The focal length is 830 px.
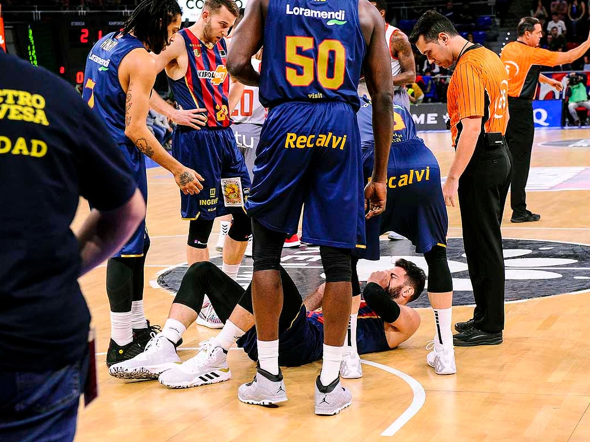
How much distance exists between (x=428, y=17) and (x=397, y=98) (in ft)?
4.74

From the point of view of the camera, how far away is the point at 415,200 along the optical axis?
4.19 m

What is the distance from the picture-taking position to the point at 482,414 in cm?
352

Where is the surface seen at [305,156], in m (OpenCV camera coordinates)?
(0.05, -0.28, 3.59)

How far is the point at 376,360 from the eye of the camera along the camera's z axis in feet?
14.5

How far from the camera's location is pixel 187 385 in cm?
402

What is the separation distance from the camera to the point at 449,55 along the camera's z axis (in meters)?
4.58

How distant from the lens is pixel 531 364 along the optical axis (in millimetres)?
4227

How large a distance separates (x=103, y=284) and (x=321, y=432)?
343 cm

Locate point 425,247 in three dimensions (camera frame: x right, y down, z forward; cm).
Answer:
(65, 13, 413)

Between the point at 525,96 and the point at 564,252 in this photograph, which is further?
the point at 525,96

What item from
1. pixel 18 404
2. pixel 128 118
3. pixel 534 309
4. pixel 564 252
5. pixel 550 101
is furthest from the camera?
pixel 550 101

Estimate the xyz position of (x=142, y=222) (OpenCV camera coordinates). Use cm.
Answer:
(-79, 1, 429)

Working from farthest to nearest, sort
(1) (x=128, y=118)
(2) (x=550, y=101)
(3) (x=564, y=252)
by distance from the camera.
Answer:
(2) (x=550, y=101), (3) (x=564, y=252), (1) (x=128, y=118)

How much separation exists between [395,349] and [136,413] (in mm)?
1574

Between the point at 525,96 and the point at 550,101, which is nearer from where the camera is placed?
the point at 525,96

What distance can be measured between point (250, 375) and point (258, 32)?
5.62ft

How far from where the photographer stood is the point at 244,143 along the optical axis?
7820mm

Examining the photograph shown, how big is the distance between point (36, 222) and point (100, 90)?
2855 mm

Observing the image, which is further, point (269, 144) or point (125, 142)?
point (125, 142)

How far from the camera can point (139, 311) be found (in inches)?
184

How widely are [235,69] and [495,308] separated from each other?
2.02 meters

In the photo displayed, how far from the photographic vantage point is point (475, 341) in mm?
4629
